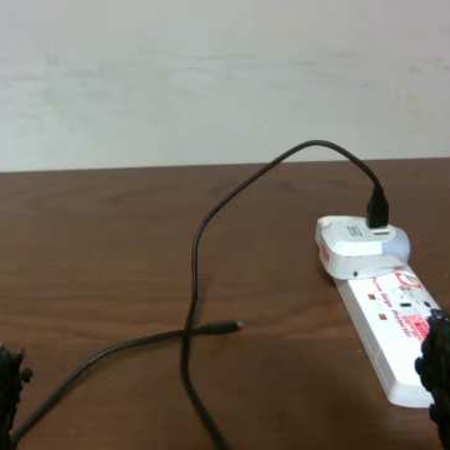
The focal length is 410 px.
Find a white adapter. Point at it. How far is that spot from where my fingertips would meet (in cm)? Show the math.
Where the fingertips would meet: at (202, 372), depth ~ 9.5 cm
White adapter: at (364, 254), depth ~ 32.3 cm
Forward = object depth - fingertip depth = 32.3 - 9.5 = 22.8 cm
Right of the fingertips ~ 12.8 cm
Down from the fingertips ~ -1.0 cm
Total distance = sqrt(forward**2 + right**2 + down**2) = sqrt(22.8**2 + 12.8**2 + (-1.0)**2) = 26.2 cm
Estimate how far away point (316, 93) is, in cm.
55.6
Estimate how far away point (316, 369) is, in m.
0.29
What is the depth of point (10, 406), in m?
0.09
